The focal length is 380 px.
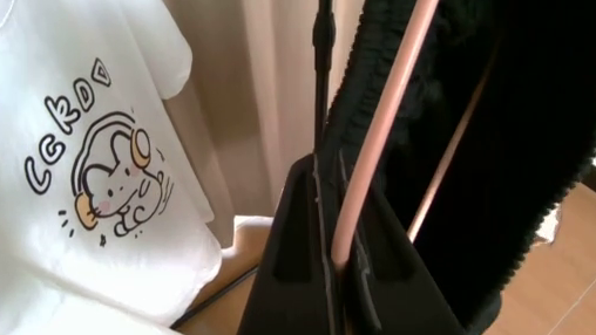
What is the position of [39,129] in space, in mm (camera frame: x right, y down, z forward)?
(-254, -37, 374)

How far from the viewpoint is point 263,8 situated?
732mm

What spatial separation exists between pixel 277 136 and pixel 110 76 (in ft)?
2.186

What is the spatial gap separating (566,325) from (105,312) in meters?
1.228

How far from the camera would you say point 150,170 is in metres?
0.558

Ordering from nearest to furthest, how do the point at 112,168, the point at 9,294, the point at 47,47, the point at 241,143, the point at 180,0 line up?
the point at 9,294 → the point at 47,47 → the point at 112,168 → the point at 180,0 → the point at 241,143

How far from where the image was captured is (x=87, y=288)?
1.583ft

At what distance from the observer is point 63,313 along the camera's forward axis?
362 mm

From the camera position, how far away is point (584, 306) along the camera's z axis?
43.59 inches

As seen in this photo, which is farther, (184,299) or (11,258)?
(184,299)

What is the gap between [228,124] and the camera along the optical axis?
0.912 m

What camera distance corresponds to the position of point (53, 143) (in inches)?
15.50

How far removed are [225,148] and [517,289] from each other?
0.974m

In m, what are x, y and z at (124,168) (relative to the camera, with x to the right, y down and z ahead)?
(-0.228, 0.001, 0.504)

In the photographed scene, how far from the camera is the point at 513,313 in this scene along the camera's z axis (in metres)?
1.102

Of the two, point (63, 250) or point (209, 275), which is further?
point (209, 275)

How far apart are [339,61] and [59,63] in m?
0.694

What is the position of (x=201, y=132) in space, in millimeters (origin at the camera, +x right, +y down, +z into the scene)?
(-225, -81, 896)

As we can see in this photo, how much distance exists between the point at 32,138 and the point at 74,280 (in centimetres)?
18.8

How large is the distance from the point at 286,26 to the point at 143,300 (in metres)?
0.619

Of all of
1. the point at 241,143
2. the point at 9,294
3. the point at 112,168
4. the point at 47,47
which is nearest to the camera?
the point at 9,294

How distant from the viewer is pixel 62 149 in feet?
1.334

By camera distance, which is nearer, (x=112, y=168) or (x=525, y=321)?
(x=112, y=168)
